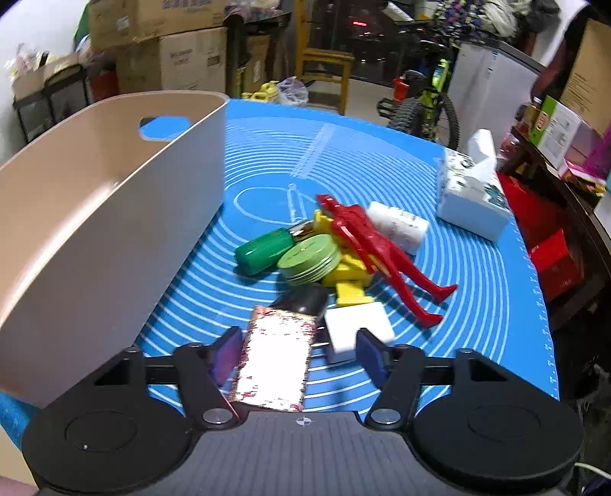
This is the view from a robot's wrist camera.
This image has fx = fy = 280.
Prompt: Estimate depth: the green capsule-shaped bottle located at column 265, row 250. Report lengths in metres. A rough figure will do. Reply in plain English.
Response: The distance from the camera to the green capsule-shaped bottle located at column 265, row 250 comes out to 0.24m.

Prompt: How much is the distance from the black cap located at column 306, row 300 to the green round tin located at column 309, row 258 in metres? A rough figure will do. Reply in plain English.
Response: Between the black cap located at column 306, row 300 and the green round tin located at column 309, row 258, the distance is 0.04m.

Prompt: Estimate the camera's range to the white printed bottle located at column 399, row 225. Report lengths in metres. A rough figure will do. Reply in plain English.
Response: The white printed bottle located at column 399, row 225 is at a depth of 0.26m.

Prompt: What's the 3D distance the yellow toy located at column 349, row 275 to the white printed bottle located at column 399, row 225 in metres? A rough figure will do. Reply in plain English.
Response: The vector from the yellow toy located at column 349, row 275 to the white printed bottle located at column 399, row 225 has a length of 0.08m.

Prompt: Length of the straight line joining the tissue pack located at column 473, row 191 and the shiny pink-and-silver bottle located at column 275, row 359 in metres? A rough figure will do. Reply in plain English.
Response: Between the tissue pack located at column 473, row 191 and the shiny pink-and-silver bottle located at column 275, row 359, the distance is 0.30m.

